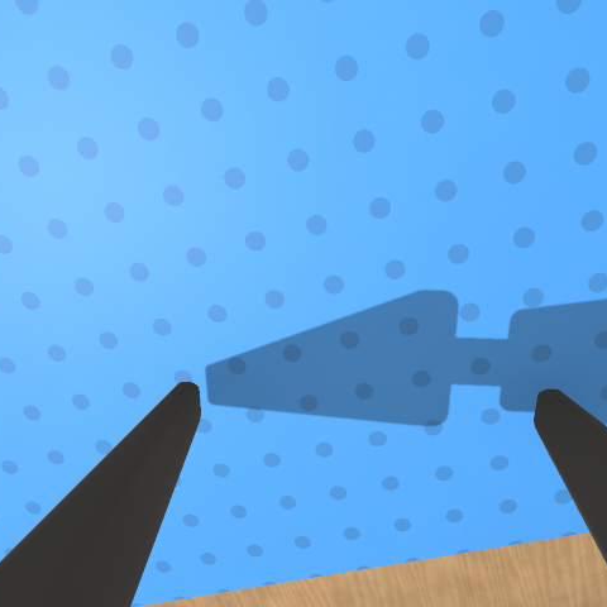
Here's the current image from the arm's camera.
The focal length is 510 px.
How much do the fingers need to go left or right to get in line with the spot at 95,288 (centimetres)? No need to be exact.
7 centimetres to the left.

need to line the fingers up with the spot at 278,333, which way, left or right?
Left.

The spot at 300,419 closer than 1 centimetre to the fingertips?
No.

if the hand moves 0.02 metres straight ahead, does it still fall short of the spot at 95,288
No.

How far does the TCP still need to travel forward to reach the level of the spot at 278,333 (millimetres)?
7 millimetres.

